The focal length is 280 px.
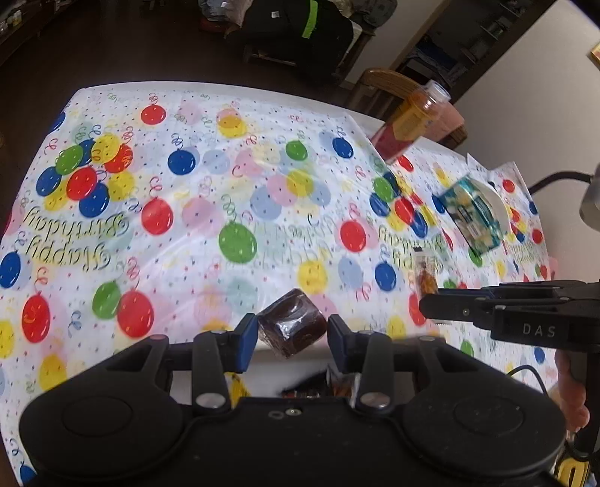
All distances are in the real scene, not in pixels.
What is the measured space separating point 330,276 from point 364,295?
0.180 feet

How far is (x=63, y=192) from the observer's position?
0.838 ft

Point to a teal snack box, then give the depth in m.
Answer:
(473,217), 0.475 m

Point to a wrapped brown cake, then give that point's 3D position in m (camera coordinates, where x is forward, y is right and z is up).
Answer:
(291, 325), at (0.150, -0.001, -0.039)

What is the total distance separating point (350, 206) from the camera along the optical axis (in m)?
0.413

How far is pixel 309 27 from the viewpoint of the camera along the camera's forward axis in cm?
129.3

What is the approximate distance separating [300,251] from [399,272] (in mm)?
160

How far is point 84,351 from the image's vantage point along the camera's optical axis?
0.210 metres

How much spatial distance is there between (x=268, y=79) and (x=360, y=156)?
1.539 metres

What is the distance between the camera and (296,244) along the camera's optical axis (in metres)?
0.354

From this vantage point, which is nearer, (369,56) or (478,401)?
(478,401)

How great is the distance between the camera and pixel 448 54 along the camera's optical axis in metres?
2.529

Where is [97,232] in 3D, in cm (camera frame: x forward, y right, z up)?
(26.1, -22.5, 2.5)

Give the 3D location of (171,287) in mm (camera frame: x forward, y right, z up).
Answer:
(275, -130, -34)

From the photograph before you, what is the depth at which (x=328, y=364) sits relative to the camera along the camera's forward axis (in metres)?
0.303

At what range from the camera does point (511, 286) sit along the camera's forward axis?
0.579ft

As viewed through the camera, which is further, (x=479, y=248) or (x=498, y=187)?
(x=498, y=187)

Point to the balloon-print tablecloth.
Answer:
(195, 225)

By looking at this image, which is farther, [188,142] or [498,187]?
[498,187]

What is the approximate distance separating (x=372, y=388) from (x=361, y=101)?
92.8 centimetres
